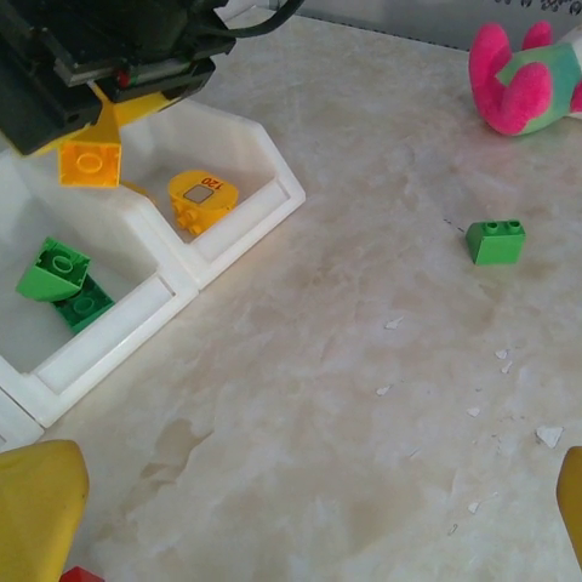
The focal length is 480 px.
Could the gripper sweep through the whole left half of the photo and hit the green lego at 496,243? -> no
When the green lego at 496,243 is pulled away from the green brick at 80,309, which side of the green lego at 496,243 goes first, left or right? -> right
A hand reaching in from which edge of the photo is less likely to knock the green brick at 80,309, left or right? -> right
